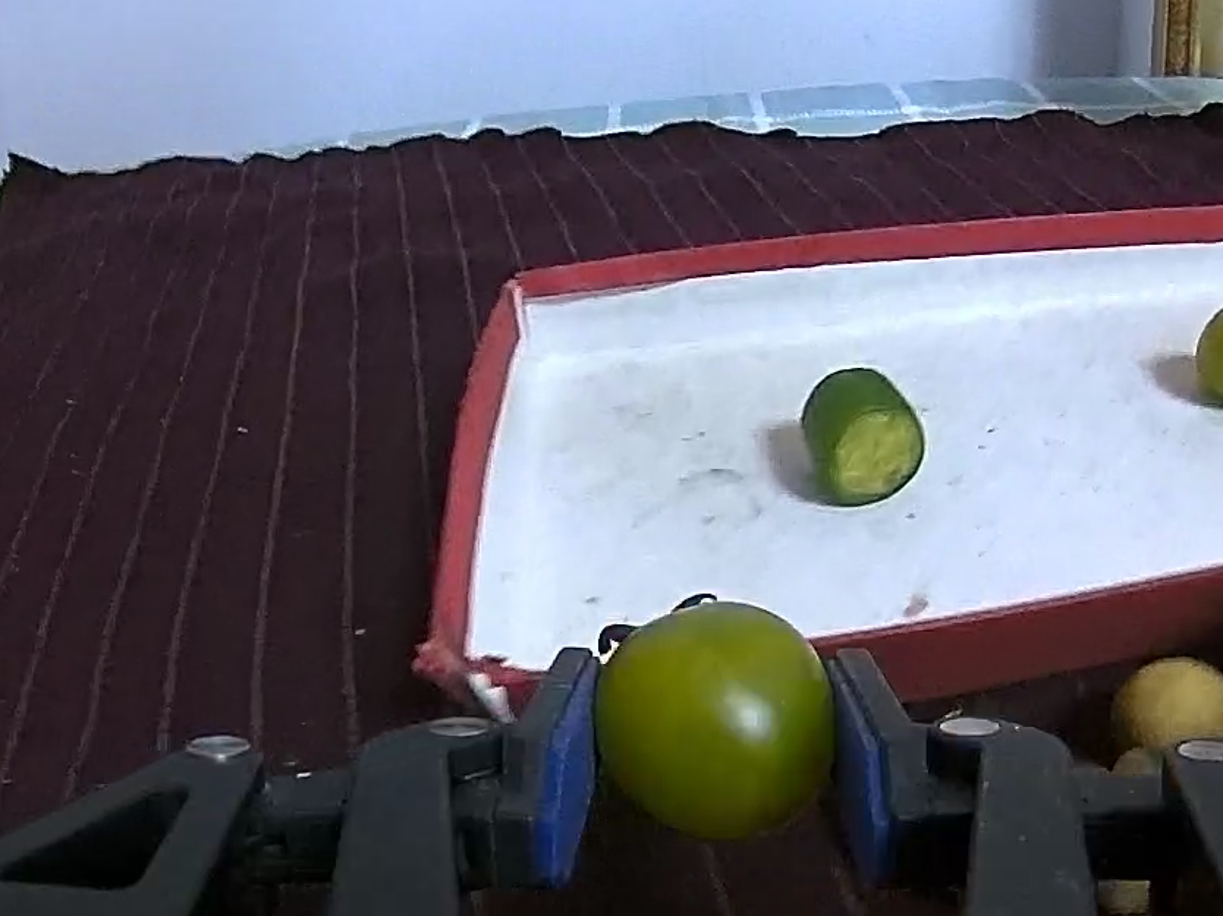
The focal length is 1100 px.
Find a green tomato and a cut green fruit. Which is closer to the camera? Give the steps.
Green tomato: at (710, 710), depth ≈ 13.0 cm
Cut green fruit: at (865, 438), depth ≈ 30.5 cm
Comparison: 13.0 < 30.5
Closer to the camera: green tomato
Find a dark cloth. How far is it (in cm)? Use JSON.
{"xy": [123, 499], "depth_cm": 34.1}
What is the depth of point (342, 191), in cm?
57.8
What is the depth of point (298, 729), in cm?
25.2
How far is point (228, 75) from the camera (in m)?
0.947
